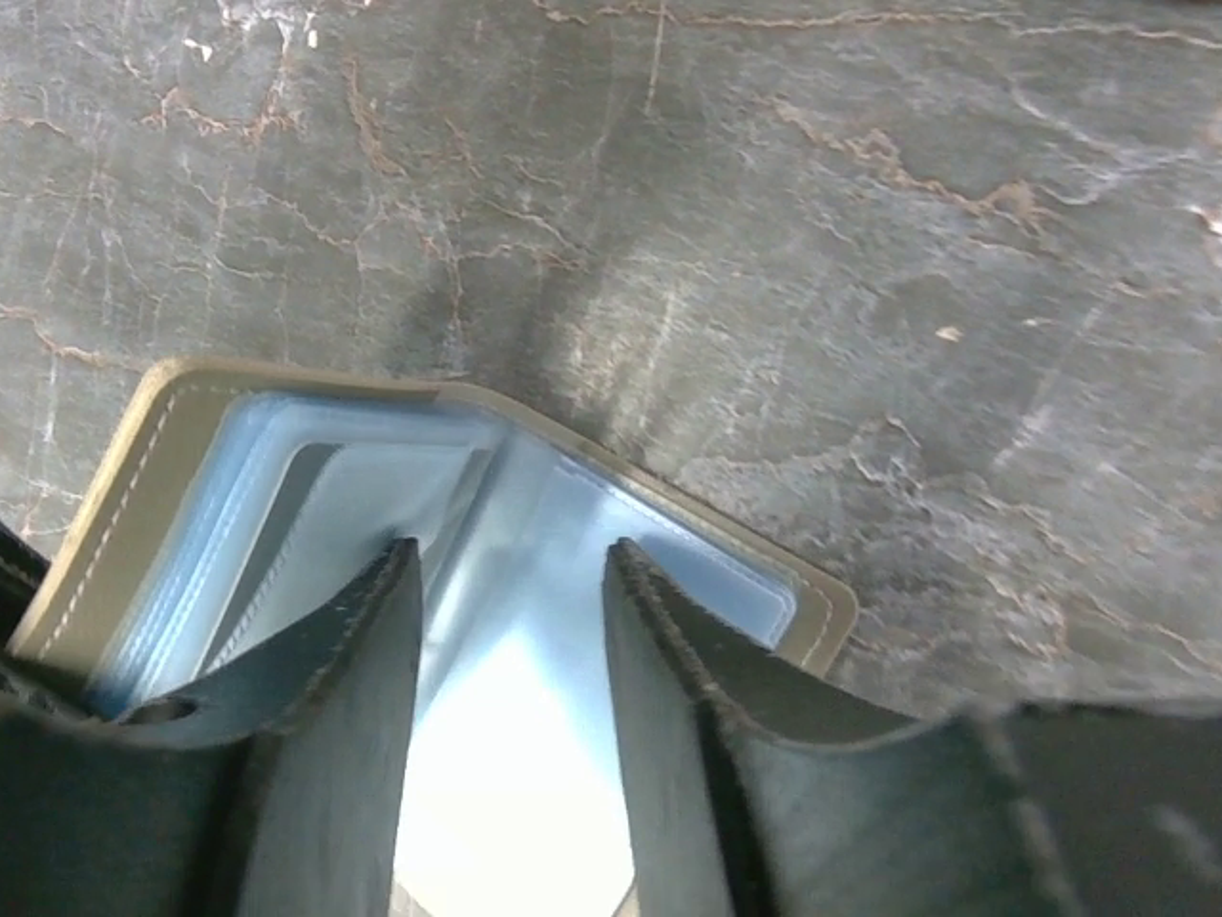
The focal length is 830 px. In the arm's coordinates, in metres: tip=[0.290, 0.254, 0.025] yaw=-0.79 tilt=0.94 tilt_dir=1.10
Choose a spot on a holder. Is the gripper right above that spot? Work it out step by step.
Holder: pixel (812, 612)
Where the gripper would land: (544, 544)
Offset right in the image ≈ 0.050 m
Offset up in the image ≈ -0.010 m
Image right, in the arm's axes = (cos(yaw), sin(yaw)) = (cos(-0.79), sin(-0.79)) = (0.704, -0.710)
Image up, in the arm's axes = (-sin(yaw), cos(yaw)) = (0.710, 0.704)
Move = offset right * image right + offset up * image up = 0.050 * (0.704, -0.710) + (-0.010) * (0.710, 0.704) = (0.028, -0.043) m
Goal = tip + move = (0.290, 0.254) + (0.028, -0.043) = (0.318, 0.211) m
Distance to move = sqrt(0.028^2 + (-0.043)^2) = 0.051 m
Lined up (within 0.02 m)? 0.051 >= 0.02, so no
